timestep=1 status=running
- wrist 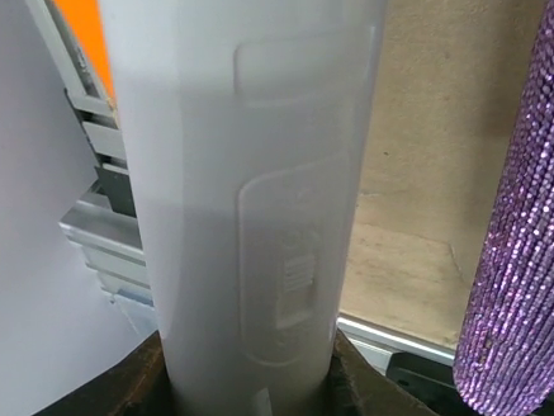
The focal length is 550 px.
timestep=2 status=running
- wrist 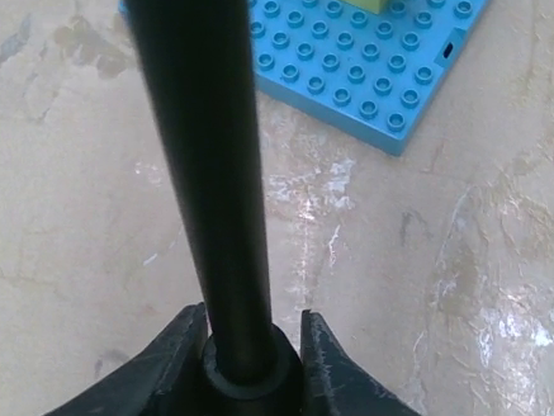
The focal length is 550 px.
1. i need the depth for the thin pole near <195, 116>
0.065 metres
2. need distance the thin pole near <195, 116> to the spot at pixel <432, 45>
0.267 metres
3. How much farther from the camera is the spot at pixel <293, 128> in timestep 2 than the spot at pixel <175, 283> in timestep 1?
0.231 metres
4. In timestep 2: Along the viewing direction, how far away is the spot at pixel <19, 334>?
0.287 metres
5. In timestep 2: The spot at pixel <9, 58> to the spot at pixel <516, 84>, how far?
0.311 metres
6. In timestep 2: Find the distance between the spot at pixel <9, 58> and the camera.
0.354 metres
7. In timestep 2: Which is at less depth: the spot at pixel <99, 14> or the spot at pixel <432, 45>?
the spot at pixel <432, 45>
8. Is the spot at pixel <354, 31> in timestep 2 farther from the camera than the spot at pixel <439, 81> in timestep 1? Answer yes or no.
yes
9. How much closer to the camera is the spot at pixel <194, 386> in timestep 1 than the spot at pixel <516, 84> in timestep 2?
0.212 metres
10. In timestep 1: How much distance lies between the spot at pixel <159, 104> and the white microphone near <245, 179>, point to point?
0.014 metres
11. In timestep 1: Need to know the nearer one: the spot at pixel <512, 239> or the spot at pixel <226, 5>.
the spot at pixel <226, 5>
